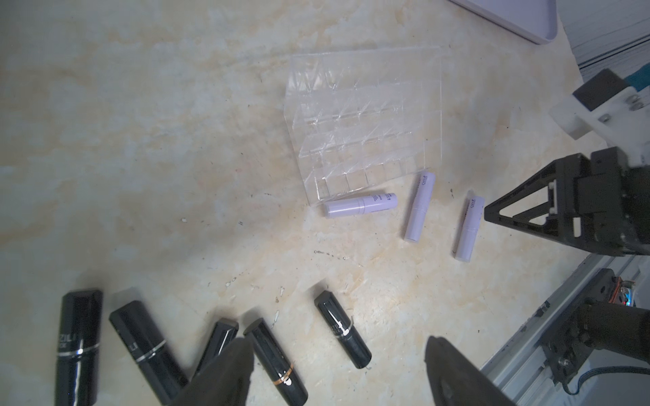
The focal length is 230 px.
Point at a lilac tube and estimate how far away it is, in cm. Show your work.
Location: (353, 206)
Edge pixels: (325, 210), (397, 200)
Size in the image = √((397 − 325)² + (210 − 200)²) = 73 px
Actual size ≈ 7.9 cm
Distance = focal length × actual size / size in the image = 230 × 7.9 / 73 = 24.9 cm
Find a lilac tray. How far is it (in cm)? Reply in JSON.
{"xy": [529, 17], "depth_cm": 36.4}
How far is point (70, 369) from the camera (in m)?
0.150
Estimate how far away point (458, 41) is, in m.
0.317
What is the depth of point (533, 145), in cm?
35.2
